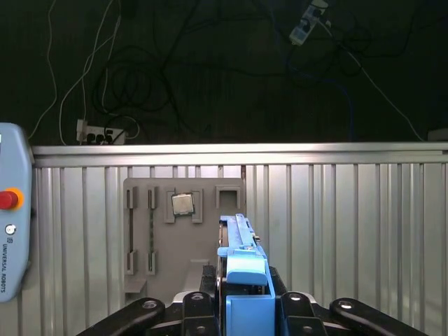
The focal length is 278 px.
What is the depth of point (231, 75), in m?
1.324
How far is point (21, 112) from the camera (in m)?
1.328
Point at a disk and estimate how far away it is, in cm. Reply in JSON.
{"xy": [240, 255], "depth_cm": 13.6}
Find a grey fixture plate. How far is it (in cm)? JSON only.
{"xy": [183, 245], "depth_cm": 47.7}
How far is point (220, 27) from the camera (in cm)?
131.5
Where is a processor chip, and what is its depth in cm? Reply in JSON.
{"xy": [183, 204], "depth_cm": 46.6}
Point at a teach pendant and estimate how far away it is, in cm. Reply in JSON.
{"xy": [10, 210], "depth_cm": 44.8}
